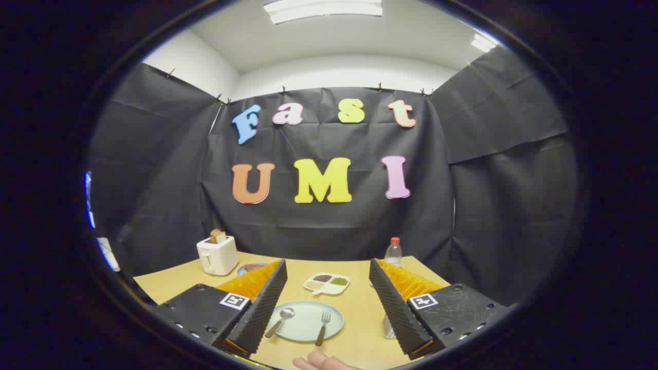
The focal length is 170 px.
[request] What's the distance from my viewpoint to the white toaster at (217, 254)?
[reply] 47.2 cm.
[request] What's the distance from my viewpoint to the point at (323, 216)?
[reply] 100.3 cm.
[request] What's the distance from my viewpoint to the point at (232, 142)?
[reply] 105.2 cm.
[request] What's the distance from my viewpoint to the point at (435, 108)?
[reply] 106.3 cm.
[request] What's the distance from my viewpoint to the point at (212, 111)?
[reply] 99.2 cm.
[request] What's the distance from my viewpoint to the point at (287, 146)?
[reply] 105.8 cm.
